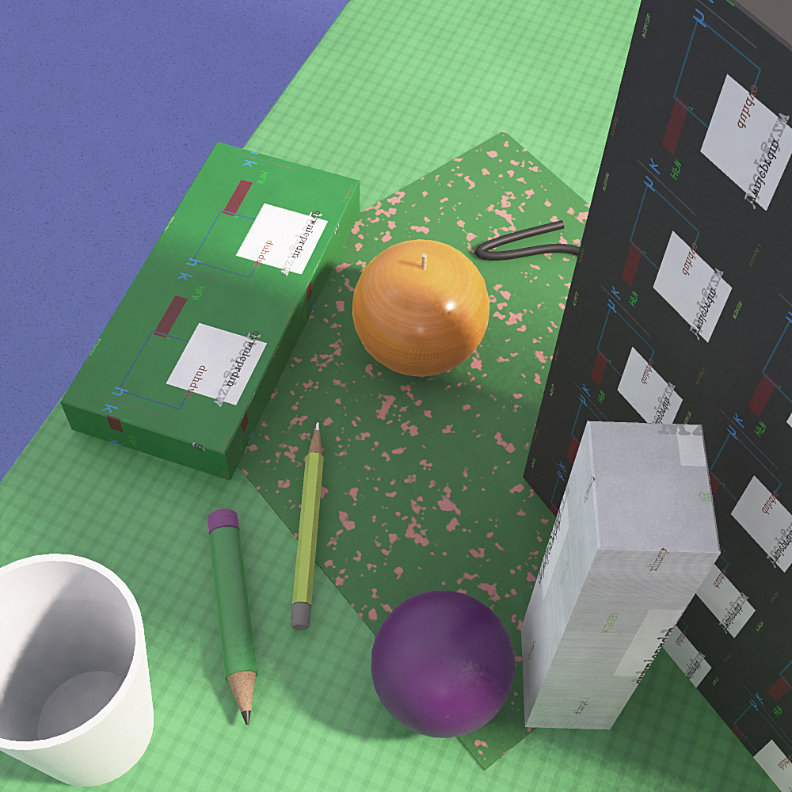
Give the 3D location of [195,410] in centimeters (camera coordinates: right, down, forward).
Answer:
(-10.2, 0.7, 57.4)

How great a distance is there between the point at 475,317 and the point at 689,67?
259 millimetres

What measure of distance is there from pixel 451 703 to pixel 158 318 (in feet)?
0.861

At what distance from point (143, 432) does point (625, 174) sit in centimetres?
29.2

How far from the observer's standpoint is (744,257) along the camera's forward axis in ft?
1.164

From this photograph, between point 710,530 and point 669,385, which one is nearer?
point 710,530

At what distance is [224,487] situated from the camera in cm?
58.4

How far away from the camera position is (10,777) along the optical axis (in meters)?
0.503

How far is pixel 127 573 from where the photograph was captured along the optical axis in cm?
55.7

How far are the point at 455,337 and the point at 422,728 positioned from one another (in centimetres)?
19.8

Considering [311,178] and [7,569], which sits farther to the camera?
[311,178]

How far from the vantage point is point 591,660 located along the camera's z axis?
444 millimetres

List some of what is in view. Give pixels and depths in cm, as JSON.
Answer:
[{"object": "box", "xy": [215, 311], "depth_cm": 60.8}, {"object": "cup", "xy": [72, 670], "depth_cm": 52.0}]

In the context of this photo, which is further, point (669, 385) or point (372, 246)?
point (372, 246)

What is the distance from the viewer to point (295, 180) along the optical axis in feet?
2.169

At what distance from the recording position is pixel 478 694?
0.474 m

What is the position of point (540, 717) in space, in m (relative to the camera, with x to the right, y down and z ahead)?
(0.065, 0.144, 0.506)

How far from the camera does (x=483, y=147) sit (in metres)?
0.719
